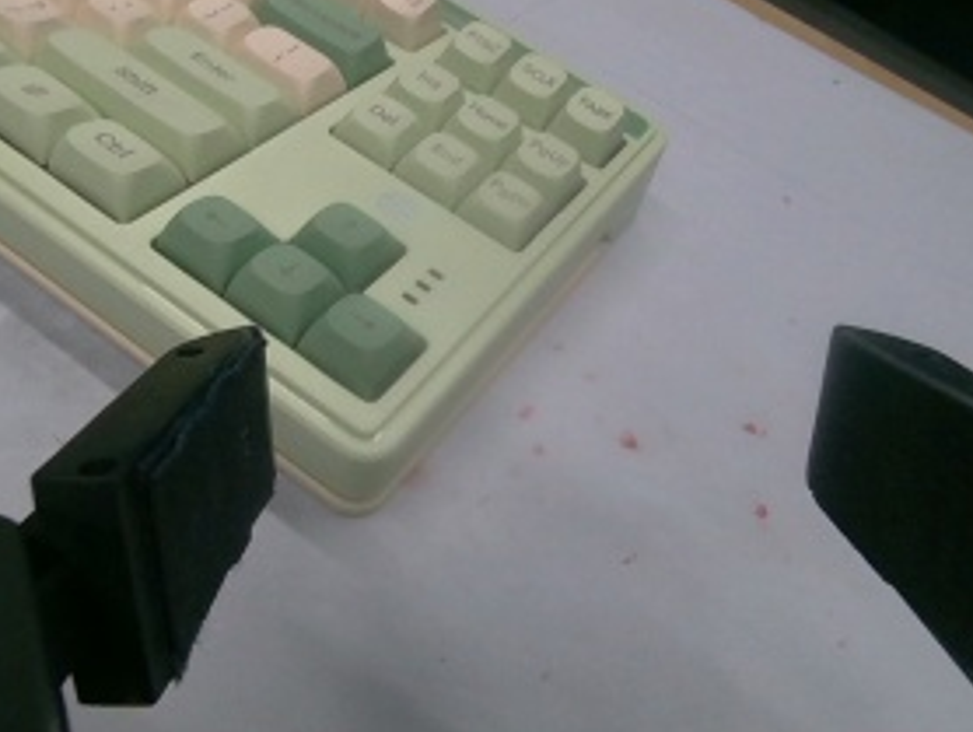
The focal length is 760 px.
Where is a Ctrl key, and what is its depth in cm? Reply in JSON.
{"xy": [110, 166], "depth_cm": 15.6}
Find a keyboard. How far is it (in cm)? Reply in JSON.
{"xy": [239, 131], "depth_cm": 17.9}
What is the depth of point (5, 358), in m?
0.15
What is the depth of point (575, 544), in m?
0.17
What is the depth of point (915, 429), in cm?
8.2
